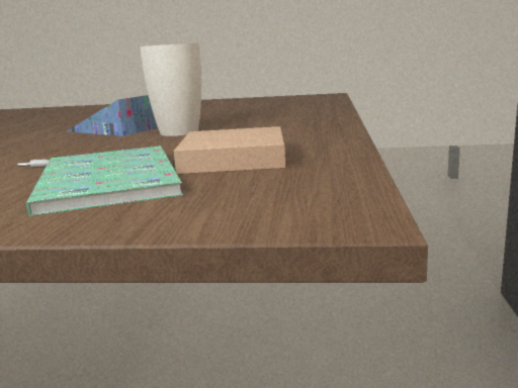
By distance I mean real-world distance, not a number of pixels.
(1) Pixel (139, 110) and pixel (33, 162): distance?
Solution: 26.1 cm.
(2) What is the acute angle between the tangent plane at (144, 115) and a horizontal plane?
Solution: 90°.
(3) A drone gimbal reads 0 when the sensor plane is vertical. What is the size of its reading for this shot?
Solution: 17°.
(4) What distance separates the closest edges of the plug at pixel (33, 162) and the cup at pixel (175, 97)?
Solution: 21.0 cm.
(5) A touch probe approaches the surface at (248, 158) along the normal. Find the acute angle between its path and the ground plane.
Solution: 0°.
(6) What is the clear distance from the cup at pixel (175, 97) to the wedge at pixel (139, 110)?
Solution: 3.2 cm.
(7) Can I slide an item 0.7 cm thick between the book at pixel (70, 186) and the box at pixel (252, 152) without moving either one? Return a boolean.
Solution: False
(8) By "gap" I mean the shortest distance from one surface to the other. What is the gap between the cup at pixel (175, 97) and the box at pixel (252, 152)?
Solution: 13.5 cm.
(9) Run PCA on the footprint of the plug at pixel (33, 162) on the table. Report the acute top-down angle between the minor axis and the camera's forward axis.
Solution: 2°.
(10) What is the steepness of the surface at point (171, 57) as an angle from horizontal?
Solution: 89°.
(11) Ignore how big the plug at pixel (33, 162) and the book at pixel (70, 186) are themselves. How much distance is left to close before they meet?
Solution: 0.7 cm.
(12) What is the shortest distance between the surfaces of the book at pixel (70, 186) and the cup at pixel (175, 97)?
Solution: 14.6 cm.
